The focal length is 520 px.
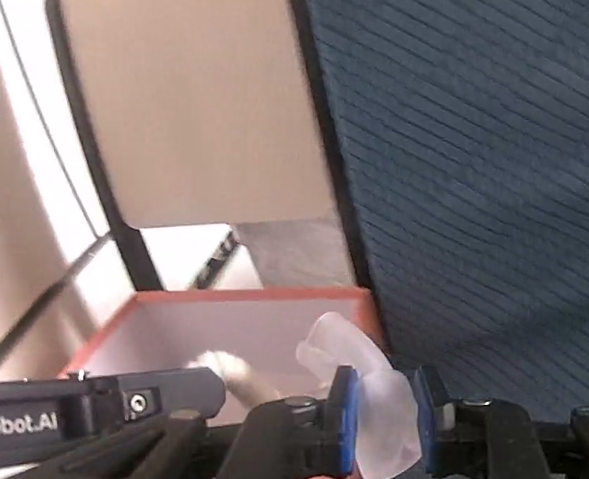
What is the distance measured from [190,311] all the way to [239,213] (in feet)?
0.449

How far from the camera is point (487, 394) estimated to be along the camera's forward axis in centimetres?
44.9

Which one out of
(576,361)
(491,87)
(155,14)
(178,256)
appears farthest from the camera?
(178,256)

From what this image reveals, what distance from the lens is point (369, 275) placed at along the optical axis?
47.7 cm

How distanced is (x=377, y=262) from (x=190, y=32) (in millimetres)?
276

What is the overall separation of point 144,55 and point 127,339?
0.325 meters

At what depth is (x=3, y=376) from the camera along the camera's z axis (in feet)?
2.013

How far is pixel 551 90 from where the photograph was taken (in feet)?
1.099

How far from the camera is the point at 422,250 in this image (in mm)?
436

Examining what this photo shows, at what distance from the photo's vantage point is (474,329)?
449 mm

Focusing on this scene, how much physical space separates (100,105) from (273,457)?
0.559m

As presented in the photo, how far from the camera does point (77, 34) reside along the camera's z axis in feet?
1.711

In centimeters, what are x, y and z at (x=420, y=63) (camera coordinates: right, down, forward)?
(9.0, -13.2, 36.8)

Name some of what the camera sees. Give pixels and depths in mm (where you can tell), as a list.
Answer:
- clear plastic bag (373, 403)
- beige board (188, 97): 496 mm

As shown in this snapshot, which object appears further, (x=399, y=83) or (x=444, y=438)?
(x=399, y=83)

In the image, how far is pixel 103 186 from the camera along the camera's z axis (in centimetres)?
60.7

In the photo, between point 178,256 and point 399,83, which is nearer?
point 399,83

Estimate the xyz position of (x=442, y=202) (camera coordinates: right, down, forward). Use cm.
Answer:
(11.8, -3.0, 41.0)
